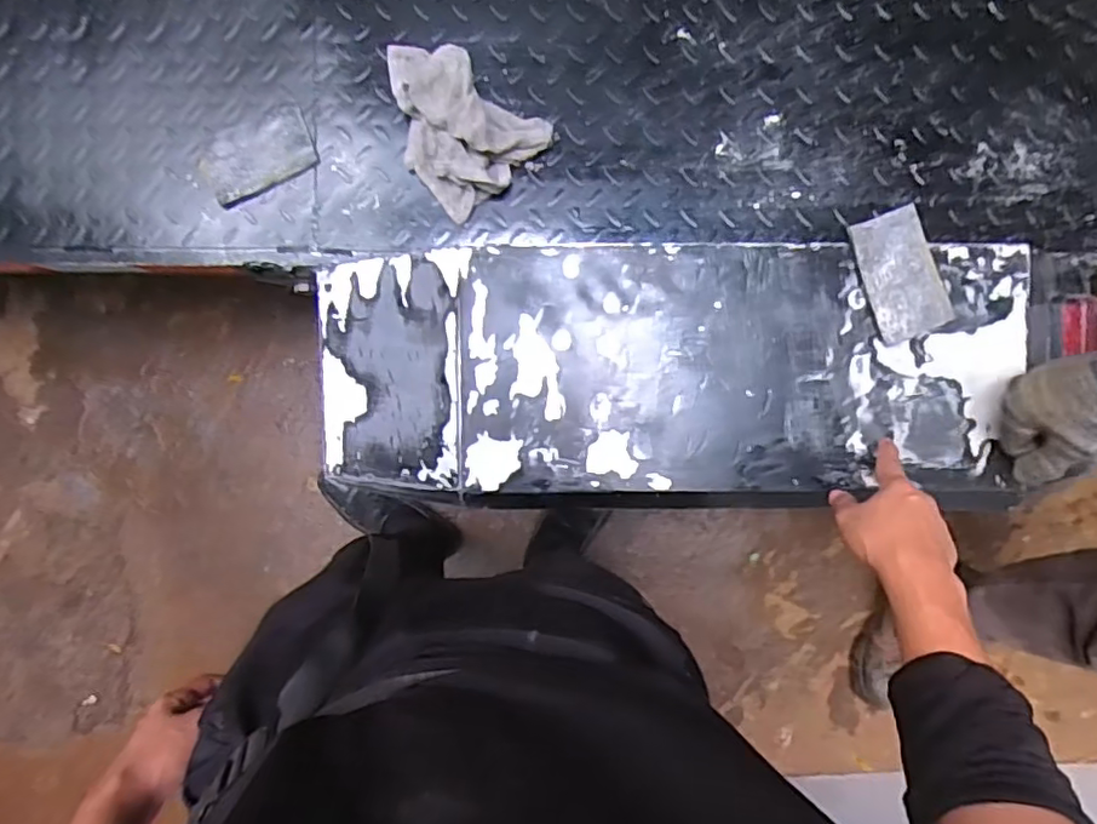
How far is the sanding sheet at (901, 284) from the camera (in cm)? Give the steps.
Opposite edges: (879, 216), (922, 336)
Real span ≈ 11.9 cm
Apparent span = √((922 - 879)² + (336 - 216)²) = 127 px
Focal length ≈ 680 px
Distance = focal length · real span / apparent span = 680 · 11.9 / 127 = 63.7 cm
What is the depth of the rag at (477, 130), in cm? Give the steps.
Opposite edges: (386, 53), (511, 180)
Real span ≈ 18.6 cm
Apparent span = √((511 - 386)² + (180 - 53)²) = 178 px
Distance = focal length · real span / apparent span = 680 · 18.6 / 178 = 71.1 cm
